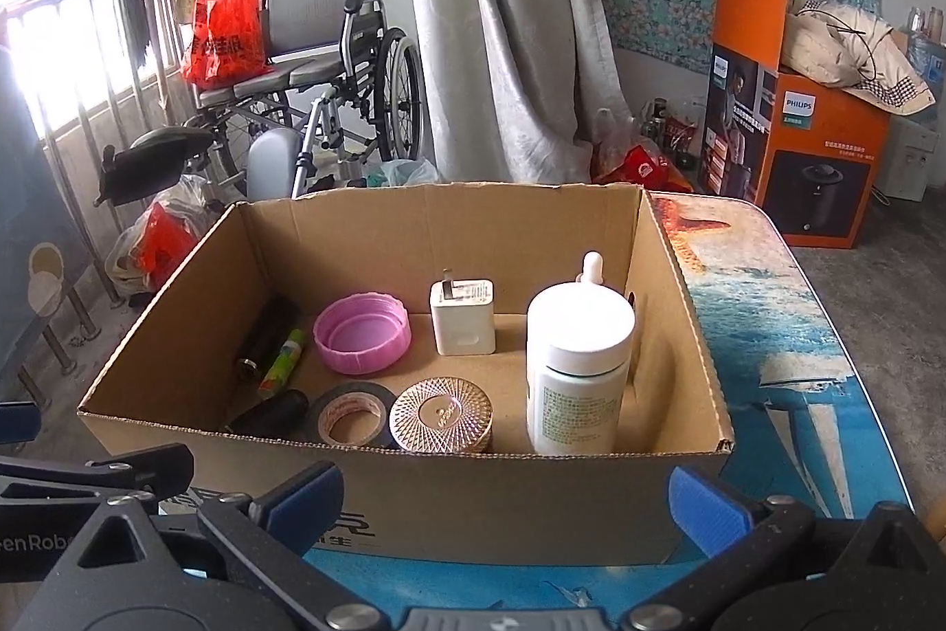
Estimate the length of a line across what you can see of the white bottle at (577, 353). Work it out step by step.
Real span ≈ 5.1 cm
Endpoints: (527, 352), (629, 355)
Apparent span = √((629 - 527)² + (355 - 352)²) = 102 px
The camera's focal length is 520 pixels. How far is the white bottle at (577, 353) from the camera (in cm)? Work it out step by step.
Distance = focal length × real span / apparent span = 520 × 5.1 / 102 = 26.0 cm
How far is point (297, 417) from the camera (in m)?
0.34
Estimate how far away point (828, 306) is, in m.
1.21
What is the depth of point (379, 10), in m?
1.40
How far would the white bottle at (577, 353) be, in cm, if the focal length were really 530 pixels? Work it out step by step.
Distance = focal length × real span / apparent span = 530 × 5.1 / 102 = 26.5 cm
